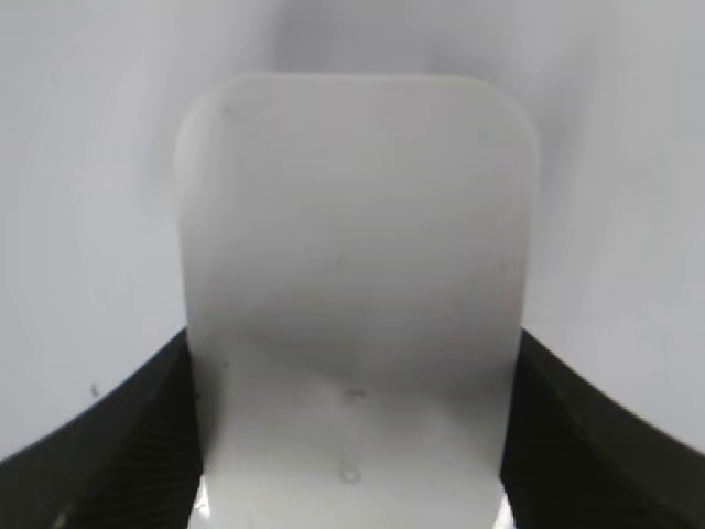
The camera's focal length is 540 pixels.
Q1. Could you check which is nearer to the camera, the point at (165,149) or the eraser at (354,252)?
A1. The eraser at (354,252).

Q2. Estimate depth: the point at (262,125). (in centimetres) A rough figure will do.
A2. 9 cm.

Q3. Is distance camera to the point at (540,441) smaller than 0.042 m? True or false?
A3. False.

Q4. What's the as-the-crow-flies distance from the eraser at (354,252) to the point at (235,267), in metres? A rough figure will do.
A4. 0.02 m.

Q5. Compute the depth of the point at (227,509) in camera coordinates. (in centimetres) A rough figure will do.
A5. 11 cm.

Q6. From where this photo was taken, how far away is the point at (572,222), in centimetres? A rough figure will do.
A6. 22 cm.

